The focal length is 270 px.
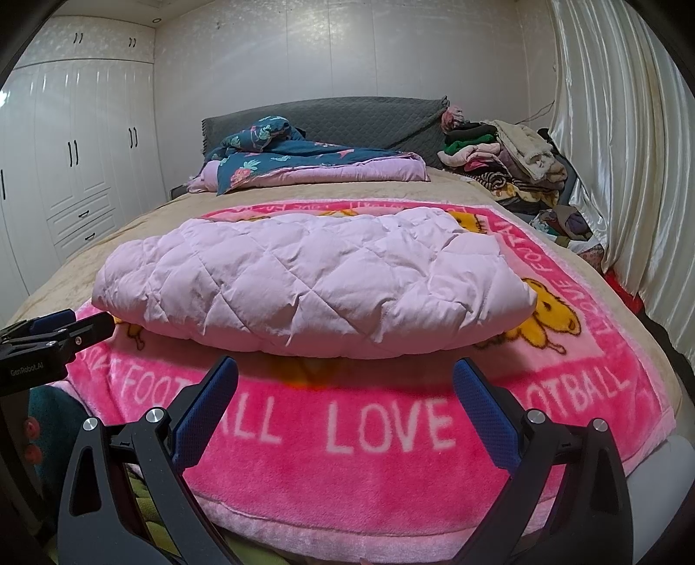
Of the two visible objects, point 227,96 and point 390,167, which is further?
point 227,96

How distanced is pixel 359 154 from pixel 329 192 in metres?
0.475

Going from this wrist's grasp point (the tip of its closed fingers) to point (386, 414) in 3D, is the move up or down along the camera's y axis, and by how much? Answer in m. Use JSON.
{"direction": "down", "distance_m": 0.089}

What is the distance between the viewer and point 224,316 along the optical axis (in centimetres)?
25.3

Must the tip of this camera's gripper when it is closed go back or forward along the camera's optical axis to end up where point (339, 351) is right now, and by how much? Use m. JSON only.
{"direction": "forward", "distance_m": 0.126}

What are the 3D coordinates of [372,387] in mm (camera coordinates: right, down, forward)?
(27, 107, 262)

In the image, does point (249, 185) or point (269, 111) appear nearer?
point (249, 185)

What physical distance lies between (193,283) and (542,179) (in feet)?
6.302

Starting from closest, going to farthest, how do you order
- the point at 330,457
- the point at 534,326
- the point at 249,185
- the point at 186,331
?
the point at 330,457
the point at 186,331
the point at 534,326
the point at 249,185

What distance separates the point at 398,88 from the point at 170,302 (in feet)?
8.092

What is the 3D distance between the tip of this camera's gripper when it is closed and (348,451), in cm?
13.4

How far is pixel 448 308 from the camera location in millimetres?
225

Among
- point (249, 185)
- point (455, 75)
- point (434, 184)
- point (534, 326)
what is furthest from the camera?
point (455, 75)

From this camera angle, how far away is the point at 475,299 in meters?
0.226

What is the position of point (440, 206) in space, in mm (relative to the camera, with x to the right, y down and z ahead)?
(310, -260, 818)

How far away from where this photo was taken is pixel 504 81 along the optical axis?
1.643 meters

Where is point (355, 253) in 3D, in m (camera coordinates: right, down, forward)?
(0.010, -0.034, 0.288)

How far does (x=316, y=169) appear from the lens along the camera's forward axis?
136.0 cm

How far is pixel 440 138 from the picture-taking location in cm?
187.5

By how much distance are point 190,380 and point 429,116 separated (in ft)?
7.626

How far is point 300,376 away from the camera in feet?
0.905

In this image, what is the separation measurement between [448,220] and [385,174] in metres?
1.078

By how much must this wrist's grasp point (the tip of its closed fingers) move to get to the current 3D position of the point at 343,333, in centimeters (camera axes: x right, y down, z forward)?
(-0.4, 0.7, 11.2)

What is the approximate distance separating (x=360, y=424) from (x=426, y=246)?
0.709 feet

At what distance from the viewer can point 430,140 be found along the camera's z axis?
74.31 inches

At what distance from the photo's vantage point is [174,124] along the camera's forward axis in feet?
6.626

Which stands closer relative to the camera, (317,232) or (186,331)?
(186,331)
